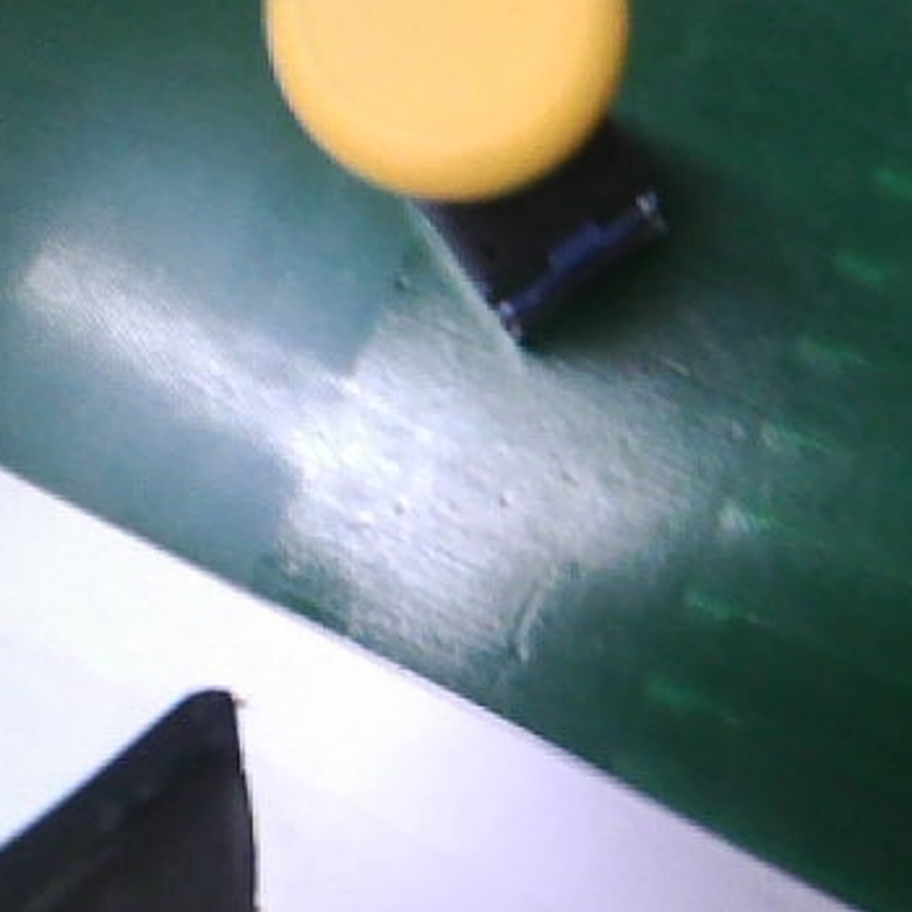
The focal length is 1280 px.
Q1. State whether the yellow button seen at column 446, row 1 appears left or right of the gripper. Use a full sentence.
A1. To center on the yellow button seen at column 446, row 1, the arm must translate left.

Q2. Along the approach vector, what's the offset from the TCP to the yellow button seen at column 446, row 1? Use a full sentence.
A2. The remaining forward travel before the fingers are even with the yellow button seen at column 446, row 1 is 2.8 cm.

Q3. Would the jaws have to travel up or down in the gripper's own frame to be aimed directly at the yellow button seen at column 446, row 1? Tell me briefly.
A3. It's up in the gripper's frame.

